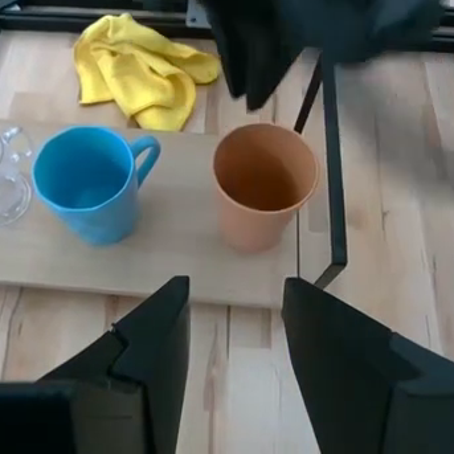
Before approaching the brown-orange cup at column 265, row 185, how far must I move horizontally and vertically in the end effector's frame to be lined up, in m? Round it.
0.05 metres right, then 0.06 metres down
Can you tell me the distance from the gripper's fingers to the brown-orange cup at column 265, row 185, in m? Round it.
roughly 0.32 metres
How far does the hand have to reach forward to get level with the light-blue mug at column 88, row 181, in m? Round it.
roughly 0.34 metres
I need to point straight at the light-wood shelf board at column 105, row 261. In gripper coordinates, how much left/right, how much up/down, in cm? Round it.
11 centimetres left, then 13 centimetres down
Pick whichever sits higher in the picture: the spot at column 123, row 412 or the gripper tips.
the gripper tips
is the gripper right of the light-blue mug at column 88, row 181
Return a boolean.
true
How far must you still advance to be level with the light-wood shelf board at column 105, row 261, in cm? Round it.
roughly 30 centimetres
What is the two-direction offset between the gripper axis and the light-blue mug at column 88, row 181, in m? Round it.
0.13 metres left, then 0.06 metres down
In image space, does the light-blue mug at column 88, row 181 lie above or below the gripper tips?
above
